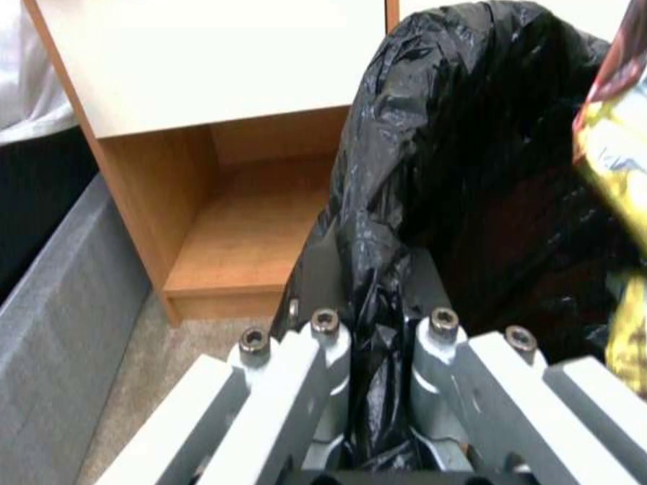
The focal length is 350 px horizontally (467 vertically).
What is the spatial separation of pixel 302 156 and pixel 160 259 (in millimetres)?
341

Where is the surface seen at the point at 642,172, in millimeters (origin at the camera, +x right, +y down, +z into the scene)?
(86, -14, 92)

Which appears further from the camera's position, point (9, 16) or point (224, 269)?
point (224, 269)

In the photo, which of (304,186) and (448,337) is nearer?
(448,337)

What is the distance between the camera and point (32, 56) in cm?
43.3

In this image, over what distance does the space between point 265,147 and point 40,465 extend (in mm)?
551

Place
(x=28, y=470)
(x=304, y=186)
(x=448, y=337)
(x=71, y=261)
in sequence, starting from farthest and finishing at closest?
1. (x=304, y=186)
2. (x=71, y=261)
3. (x=28, y=470)
4. (x=448, y=337)

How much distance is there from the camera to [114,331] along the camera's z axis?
1.799ft

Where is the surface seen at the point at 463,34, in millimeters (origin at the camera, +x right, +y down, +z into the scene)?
(53, -59, 132)

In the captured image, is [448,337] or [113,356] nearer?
[448,337]

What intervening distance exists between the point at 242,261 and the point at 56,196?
0.890 ft

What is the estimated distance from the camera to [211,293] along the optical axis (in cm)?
56.4

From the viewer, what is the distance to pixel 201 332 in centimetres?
58.7

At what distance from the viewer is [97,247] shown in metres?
0.53

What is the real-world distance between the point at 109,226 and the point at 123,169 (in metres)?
0.10

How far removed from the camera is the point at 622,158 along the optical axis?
95 mm

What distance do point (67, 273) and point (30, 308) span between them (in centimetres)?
5.6

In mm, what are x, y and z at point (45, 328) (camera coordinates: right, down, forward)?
(-338, 79, 426)

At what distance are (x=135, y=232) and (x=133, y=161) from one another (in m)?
0.08

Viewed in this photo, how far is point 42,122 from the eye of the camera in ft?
1.47

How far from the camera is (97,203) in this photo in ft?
1.80

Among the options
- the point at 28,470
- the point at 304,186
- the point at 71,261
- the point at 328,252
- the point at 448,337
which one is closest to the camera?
the point at 448,337

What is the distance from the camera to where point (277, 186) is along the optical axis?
2.343ft
